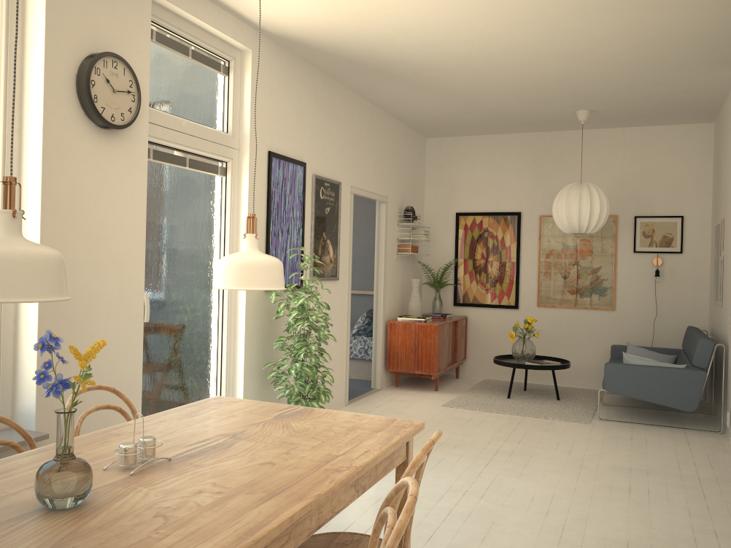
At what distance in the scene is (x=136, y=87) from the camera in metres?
3.30

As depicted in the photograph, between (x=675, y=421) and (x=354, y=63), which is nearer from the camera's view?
(x=354, y=63)

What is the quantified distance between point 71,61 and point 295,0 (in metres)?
1.46

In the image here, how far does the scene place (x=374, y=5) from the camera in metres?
3.95

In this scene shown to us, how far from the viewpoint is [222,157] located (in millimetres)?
4260

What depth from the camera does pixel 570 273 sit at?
734cm

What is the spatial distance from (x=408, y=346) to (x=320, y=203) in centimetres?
209

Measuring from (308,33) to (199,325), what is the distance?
2129 mm

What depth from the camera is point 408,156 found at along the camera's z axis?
7424 millimetres

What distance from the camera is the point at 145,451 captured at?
174cm

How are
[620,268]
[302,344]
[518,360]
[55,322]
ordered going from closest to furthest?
[55,322] → [302,344] → [518,360] → [620,268]

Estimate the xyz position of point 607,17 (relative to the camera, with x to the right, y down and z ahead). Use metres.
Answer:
(1.52, -1.61, 4.05)

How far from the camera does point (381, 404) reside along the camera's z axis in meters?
6.10

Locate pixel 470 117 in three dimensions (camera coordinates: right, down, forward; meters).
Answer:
(1.11, -1.66, 6.82)

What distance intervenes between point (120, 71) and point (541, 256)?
5425 millimetres

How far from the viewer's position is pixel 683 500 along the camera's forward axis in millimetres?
3748

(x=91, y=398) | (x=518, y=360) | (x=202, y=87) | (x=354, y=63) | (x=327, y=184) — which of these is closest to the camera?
(x=91, y=398)

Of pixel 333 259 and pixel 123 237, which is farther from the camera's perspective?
pixel 333 259

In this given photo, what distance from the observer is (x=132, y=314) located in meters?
3.42

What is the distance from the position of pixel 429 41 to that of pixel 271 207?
1.62 metres

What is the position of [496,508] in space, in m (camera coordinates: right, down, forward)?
(0.71, 1.28, 3.55)

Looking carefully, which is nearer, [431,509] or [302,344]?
[431,509]

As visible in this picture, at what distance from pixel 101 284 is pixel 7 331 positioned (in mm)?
473
